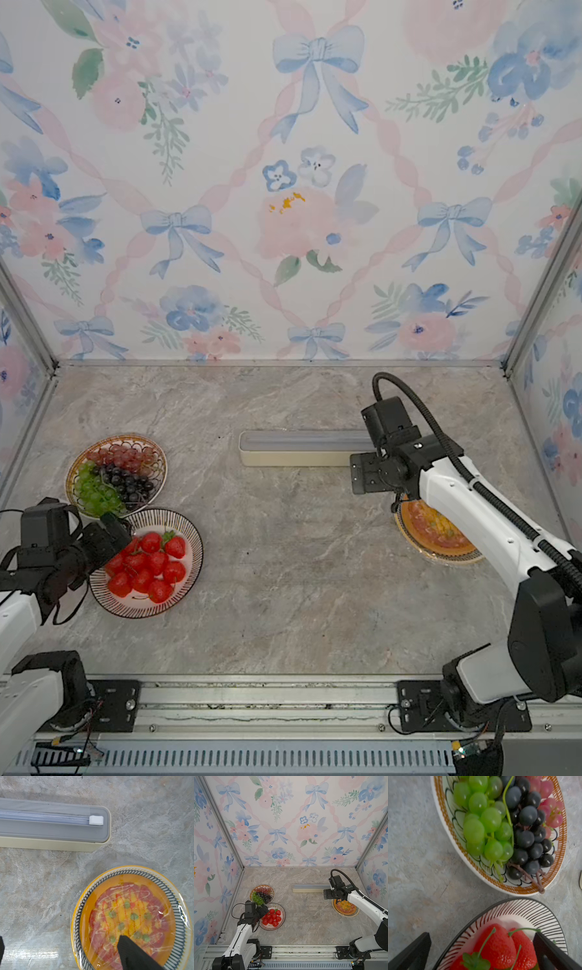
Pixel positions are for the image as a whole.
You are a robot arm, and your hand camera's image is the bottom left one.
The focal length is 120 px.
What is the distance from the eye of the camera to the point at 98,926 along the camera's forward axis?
220mm

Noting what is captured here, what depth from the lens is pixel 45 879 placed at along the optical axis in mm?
211

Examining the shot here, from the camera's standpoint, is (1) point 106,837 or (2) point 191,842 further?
(2) point 191,842

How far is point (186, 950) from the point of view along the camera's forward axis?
0.263 meters

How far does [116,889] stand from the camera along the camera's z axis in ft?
0.770

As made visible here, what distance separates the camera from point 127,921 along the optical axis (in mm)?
242

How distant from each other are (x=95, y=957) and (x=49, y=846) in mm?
194

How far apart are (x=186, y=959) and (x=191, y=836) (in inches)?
9.16

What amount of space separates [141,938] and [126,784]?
0.289m

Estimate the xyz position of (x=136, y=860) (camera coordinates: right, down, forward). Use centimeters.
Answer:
(7.6, -2.4, 28.3)

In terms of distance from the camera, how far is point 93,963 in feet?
0.692

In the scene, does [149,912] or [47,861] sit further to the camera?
[149,912]

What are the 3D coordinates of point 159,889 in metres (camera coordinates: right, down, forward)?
(0.108, 0.029, 0.261)

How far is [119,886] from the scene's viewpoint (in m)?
0.236

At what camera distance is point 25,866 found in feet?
0.651

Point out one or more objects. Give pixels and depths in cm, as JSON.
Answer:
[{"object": "long cream wrap box", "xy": [3, 827], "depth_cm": 13.9}]

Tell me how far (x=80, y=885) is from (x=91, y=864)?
0.046 m
